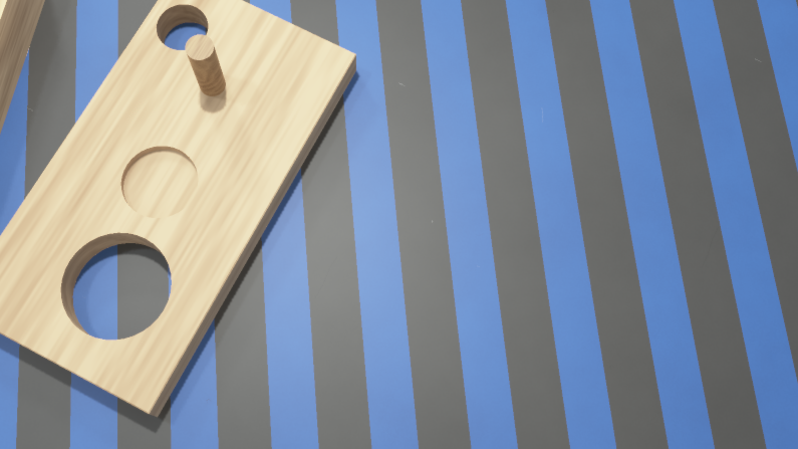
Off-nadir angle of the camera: 17°
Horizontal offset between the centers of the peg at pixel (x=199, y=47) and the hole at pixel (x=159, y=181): 2.0 in
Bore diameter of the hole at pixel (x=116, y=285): 1.9 in
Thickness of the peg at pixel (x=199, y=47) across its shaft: 0.5 in
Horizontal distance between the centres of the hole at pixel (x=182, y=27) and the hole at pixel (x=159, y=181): 3.0 in
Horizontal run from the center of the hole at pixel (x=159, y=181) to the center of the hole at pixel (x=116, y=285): 2.0 in
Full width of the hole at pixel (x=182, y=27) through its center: 1.0 in
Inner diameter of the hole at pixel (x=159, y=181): 1.3 in
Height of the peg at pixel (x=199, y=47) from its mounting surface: 1.4 in
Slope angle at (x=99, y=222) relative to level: 0°
